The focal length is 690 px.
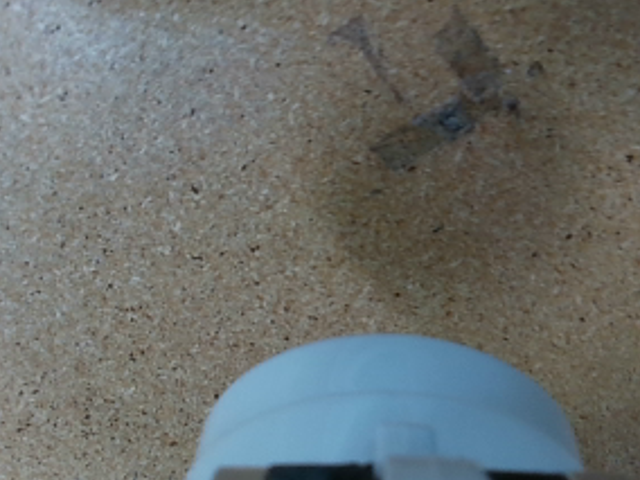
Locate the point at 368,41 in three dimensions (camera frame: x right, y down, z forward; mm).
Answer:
(14, -56, 193)

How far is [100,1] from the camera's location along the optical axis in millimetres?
185

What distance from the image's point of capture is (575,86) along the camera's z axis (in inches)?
7.98

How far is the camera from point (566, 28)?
0.195 meters

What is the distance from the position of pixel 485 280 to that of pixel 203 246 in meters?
0.094

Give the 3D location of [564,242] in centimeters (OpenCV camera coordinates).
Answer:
(8.1, 0.1, 22.7)

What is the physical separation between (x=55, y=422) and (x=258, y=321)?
0.269ft

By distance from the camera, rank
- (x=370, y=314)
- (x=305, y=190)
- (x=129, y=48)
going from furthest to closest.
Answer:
(x=370, y=314)
(x=305, y=190)
(x=129, y=48)

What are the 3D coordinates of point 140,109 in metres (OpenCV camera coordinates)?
(-0.051, -0.037, 0.198)

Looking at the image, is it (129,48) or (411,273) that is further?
(411,273)

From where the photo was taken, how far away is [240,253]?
0.221 m

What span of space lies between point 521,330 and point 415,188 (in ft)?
0.225

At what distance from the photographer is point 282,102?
0.200m

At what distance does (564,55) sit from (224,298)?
5.09 inches

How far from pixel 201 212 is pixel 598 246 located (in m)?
0.130

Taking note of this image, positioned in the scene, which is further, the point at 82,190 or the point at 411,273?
the point at 411,273

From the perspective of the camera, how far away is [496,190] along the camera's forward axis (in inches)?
8.53

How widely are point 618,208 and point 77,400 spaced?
19.3cm

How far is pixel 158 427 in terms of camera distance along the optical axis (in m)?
0.252

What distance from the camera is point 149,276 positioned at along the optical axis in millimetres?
223

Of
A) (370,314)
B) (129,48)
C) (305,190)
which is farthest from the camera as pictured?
(370,314)

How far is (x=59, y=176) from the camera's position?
206 mm

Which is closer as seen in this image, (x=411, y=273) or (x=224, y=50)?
(x=224, y=50)
